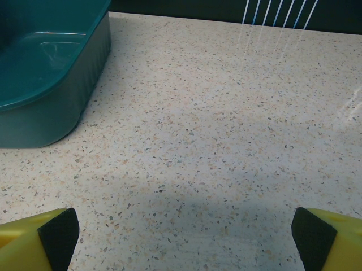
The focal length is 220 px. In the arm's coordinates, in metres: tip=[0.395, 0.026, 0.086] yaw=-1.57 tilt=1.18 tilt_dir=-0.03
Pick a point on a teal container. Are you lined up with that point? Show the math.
Teal container: pixel (45, 73)
Spot straight below the gripper: (179, 262)
Error right in the picture ≈ -0.170 m
Error up in the picture ≈ 0.209 m
Picture right, in the arm's axes = (cos(yaw), sin(yaw)) = (cos(-1.57), sin(-1.57)) = (0.001, -1.000)
Picture up, in the arm's axes = (-sin(yaw), cos(yaw)) = (1.000, 0.001)
Move = error right × picture right + error up × picture up = -0.170 × (0.001, -1.000) + 0.209 × (1.000, 0.001) = (0.209, 0.170) m
Target = tip + move = (0.395, 0.026) + (0.209, 0.170) = (0.604, 0.196) m
Distance to move = √(0.209² + 0.170²) = 0.269 m
Lined up (within 0.02 m)? 0.269 ≥ 0.02, so no
